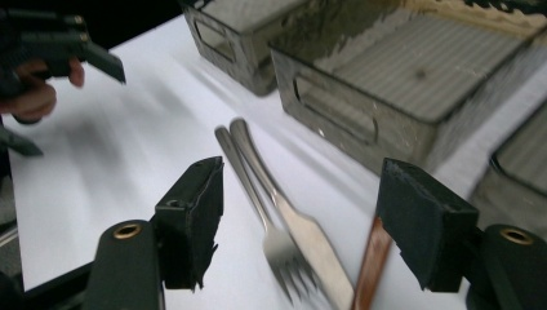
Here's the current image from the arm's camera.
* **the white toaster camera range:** Not in the image.
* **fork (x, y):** (257, 196)
